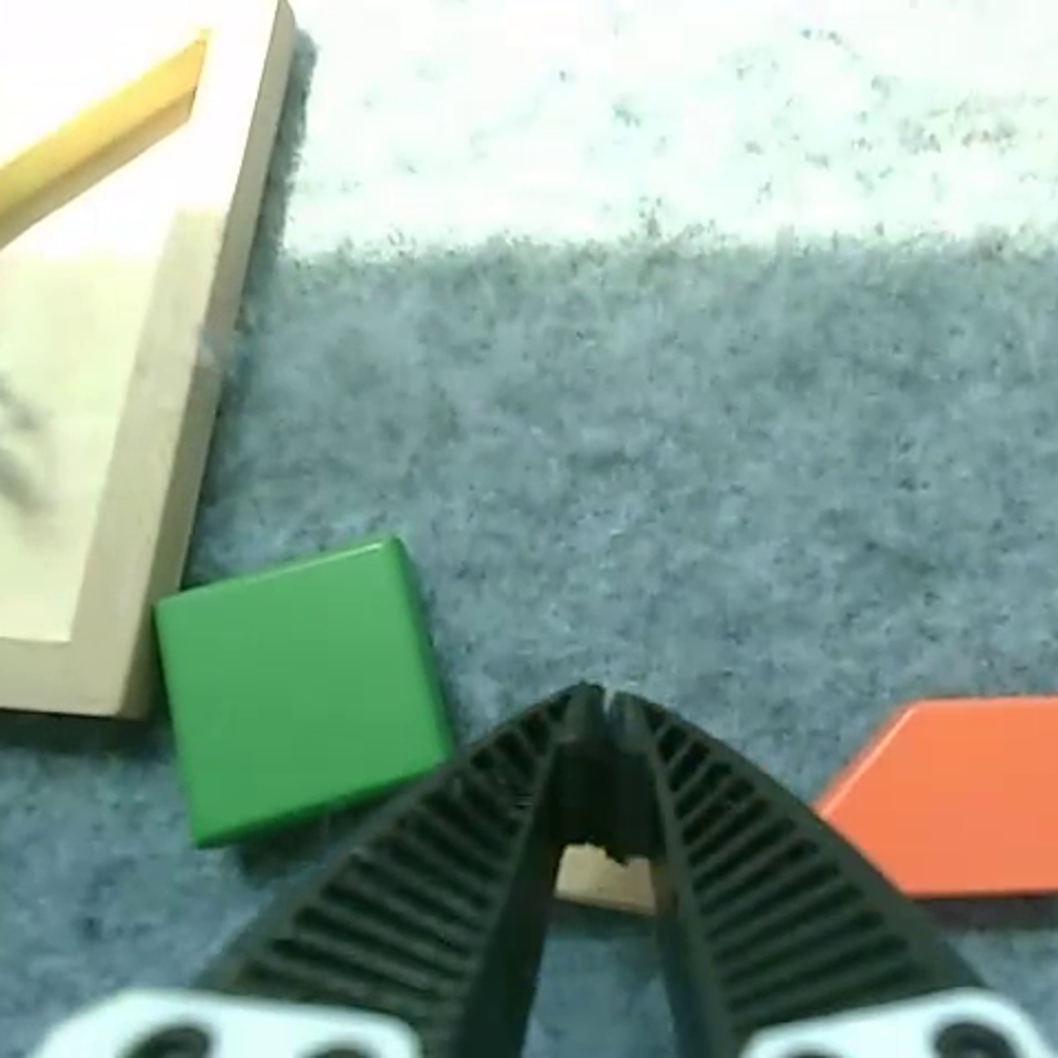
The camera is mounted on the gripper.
**Give an estimate of the distance between the green square at (293,684) and the orange parallelogram at (1039,786). In meters, please. Leave out the unit.**
0.101

**check: width of the green square at (293,684) < 0.08 metres?**
Yep

